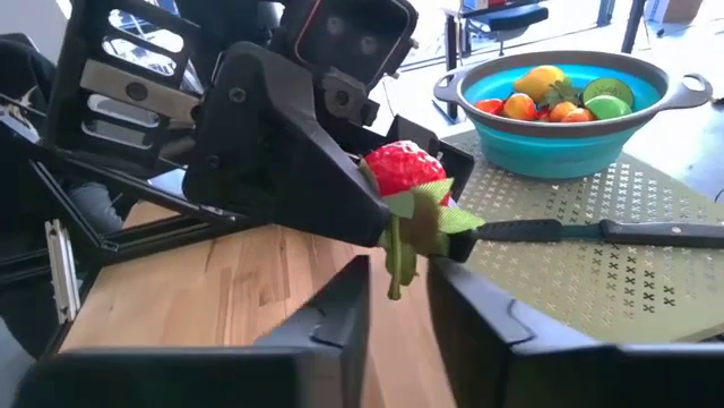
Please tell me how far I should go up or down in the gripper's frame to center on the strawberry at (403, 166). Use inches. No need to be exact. It's 1 in up in the gripper's frame.
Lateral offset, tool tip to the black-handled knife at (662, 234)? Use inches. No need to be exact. 9 in to the right, more or less.
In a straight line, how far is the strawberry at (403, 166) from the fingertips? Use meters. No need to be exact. The strawberry at (403, 166) is 0.03 m away.
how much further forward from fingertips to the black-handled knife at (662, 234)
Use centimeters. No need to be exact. 16 cm ahead.
